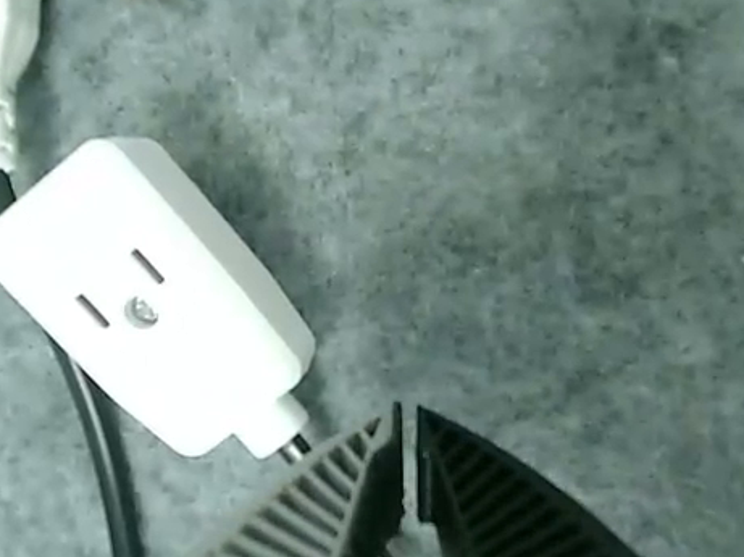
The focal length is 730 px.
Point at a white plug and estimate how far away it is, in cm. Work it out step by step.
Location: (117, 254)
Edges: (46, 178), (290, 438)
Size in pixels = sqrt((290 - 46)**2 + (438 - 178)**2) = 357 px
Physical size ~ 5.6 cm
Distance = focal length * physical size / size in pixels = 730 * 5.6 / 357 = 11.5 cm
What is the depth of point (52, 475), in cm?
14.5
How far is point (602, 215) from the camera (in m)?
0.132
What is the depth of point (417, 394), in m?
0.137
